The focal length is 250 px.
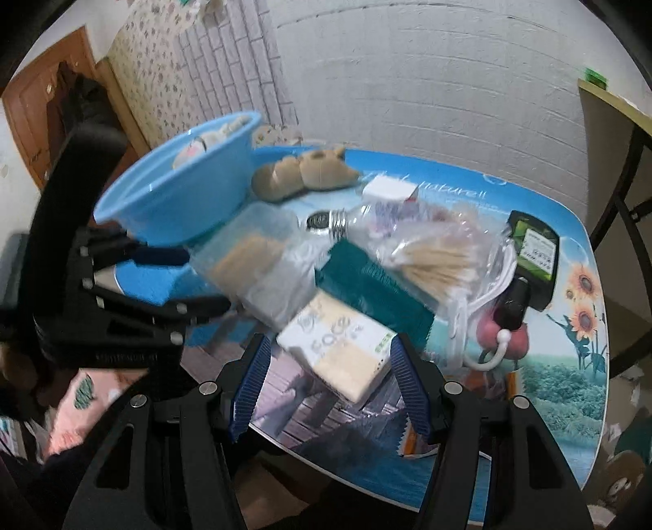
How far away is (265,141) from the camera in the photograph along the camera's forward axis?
93.1 centimetres

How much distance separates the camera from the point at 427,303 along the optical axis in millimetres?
148

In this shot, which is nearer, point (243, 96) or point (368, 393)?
point (368, 393)

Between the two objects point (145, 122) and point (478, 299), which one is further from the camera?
point (145, 122)

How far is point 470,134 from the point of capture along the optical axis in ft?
1.64

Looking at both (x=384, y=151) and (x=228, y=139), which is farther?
(x=384, y=151)

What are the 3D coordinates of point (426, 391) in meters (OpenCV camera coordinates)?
(0.033, 0.037, 0.072)

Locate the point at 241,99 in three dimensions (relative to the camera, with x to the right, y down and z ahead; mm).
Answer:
(-342, -731, 791)

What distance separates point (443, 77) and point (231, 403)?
0.71 metres

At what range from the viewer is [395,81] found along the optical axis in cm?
49.5

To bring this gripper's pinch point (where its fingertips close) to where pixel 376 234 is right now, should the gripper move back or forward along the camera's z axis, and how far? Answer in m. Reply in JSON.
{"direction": "forward", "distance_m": 0.047}

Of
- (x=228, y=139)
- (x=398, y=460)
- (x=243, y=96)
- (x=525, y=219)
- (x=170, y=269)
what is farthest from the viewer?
(x=243, y=96)

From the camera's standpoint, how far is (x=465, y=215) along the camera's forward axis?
17.5cm

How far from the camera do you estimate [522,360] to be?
0.12 metres

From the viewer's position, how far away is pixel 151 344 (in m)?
0.10

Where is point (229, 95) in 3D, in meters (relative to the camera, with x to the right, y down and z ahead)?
(-0.404, -0.773, 0.796)

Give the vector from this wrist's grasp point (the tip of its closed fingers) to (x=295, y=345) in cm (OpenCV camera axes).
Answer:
(-1.7, 0.0, 0.4)

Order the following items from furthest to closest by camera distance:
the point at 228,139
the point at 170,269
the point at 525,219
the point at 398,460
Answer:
the point at 170,269 → the point at 228,139 → the point at 525,219 → the point at 398,460

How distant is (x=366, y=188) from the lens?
0.719 ft

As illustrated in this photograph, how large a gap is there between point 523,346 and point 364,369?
116 mm

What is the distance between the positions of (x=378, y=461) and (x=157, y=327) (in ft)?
0.48

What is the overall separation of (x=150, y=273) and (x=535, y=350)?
1.245ft

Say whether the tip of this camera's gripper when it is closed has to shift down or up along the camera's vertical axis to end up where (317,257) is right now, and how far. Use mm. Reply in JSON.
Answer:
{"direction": "up", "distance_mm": 52}

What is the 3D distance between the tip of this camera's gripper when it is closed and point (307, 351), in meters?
0.01

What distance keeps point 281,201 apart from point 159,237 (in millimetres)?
144

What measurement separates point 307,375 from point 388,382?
50mm

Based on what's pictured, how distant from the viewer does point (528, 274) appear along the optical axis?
135 millimetres
